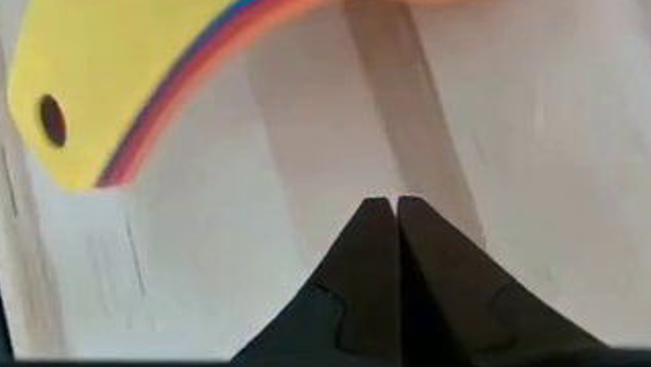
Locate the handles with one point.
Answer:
[101, 123]

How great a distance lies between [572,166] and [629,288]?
2.6cm

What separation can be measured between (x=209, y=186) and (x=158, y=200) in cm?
1.6

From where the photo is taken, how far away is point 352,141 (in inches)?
5.85

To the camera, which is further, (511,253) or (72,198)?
(72,198)

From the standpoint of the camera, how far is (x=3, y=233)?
18.9cm

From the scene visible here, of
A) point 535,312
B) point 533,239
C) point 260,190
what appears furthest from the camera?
point 260,190

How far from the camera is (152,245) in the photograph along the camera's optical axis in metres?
0.170

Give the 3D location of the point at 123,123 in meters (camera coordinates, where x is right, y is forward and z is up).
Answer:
(-0.034, 0.109, 0.010)

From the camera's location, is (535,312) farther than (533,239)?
No

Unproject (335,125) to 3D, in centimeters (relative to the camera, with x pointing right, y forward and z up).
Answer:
(0.2, 15.0, 1.3)

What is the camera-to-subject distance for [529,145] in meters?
0.135

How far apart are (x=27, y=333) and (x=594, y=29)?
0.540 feet

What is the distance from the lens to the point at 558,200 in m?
0.133

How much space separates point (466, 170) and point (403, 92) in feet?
0.071

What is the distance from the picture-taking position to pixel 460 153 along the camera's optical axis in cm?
14.0

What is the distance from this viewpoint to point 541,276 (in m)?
0.135

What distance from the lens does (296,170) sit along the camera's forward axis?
154 mm
